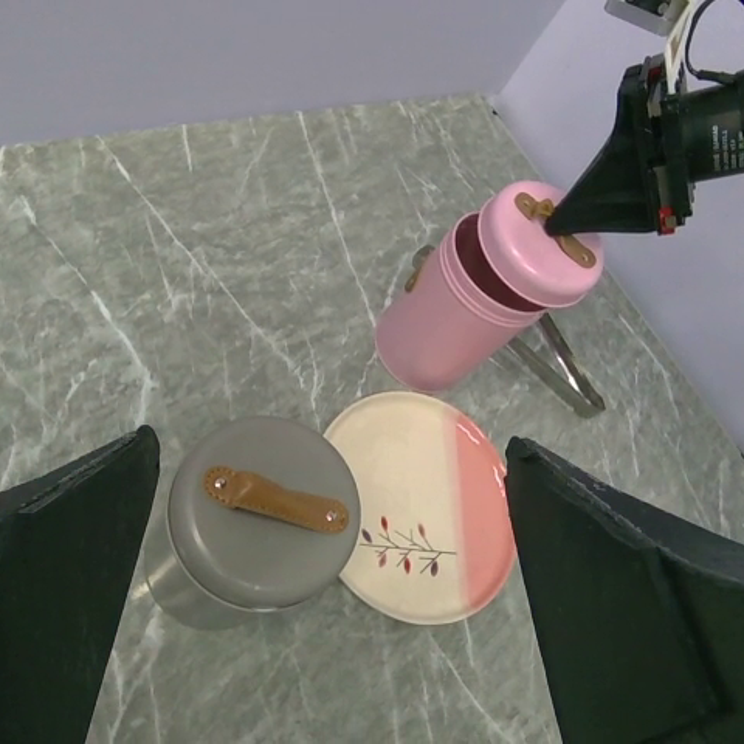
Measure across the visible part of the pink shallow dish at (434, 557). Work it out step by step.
True span ≈ 20.7 cm
Edge pixels: (409, 392), (434, 623)
Span in the image = √((434 - 409)² + (623 - 392)²) = 232 px
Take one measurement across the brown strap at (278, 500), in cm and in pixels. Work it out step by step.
True span ≈ 8.2 cm
Edge pixels: (203, 479), (347, 519)
Span in the image = √((347 - 203)² + (519 - 479)²) = 149 px
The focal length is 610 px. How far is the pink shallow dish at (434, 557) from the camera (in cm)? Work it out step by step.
Distance from the camera = focal length × true span / span in the image = 610 × 20.7 / 232 = 54.4 cm
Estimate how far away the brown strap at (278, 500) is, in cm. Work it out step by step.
Distance from the camera = focal length × true span / span in the image = 610 × 8.2 / 149 = 33.6 cm
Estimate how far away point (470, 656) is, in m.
0.51
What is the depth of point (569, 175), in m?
0.89
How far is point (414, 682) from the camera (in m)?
0.48
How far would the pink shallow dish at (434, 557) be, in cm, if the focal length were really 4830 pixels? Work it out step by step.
Distance from the camera = focal length × true span / span in the image = 4830 × 20.7 / 232 = 431.0 cm
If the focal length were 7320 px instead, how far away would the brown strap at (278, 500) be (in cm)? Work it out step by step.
Distance from the camera = focal length × true span / span in the image = 7320 × 8.2 / 149 = 402.8 cm
